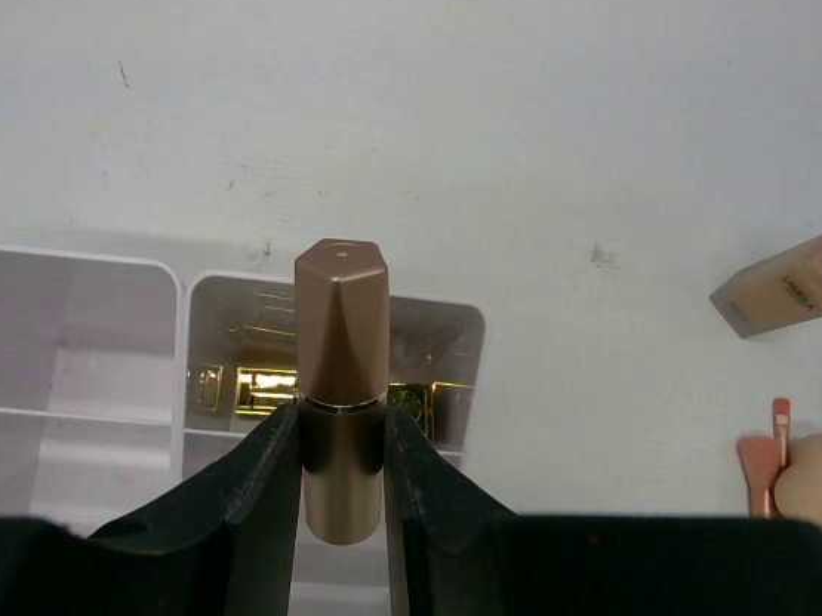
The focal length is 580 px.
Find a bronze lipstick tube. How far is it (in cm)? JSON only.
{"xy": [339, 327], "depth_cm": 11.8}
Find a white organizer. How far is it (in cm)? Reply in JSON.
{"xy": [179, 313], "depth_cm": 17.4}
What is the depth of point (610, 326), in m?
0.33
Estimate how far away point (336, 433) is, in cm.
13.1
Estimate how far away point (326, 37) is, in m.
0.34
